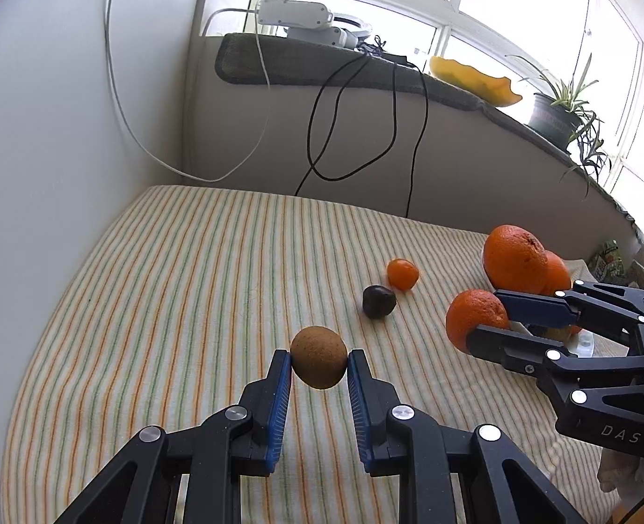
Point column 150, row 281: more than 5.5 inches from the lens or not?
yes

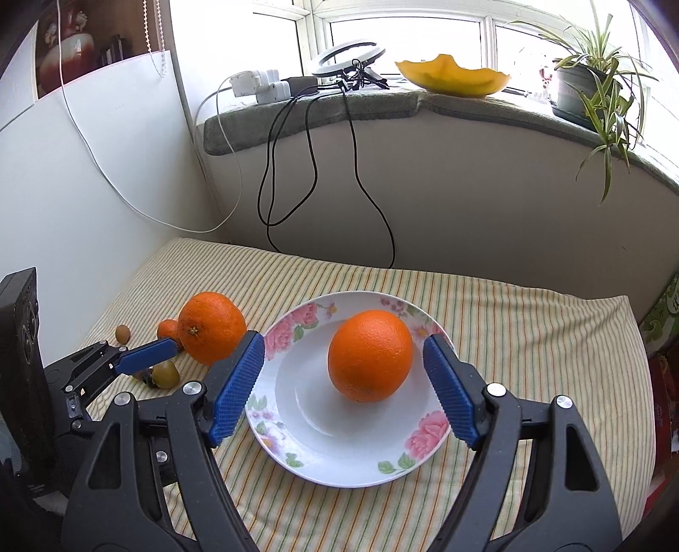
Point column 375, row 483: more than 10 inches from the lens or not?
no

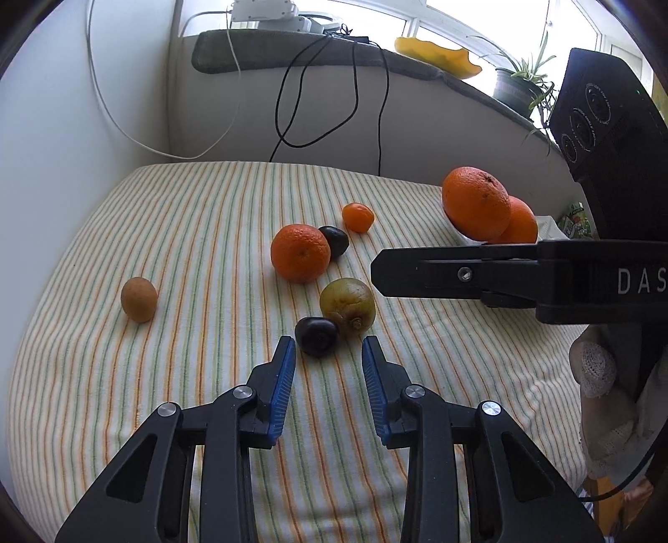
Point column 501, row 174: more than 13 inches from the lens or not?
yes

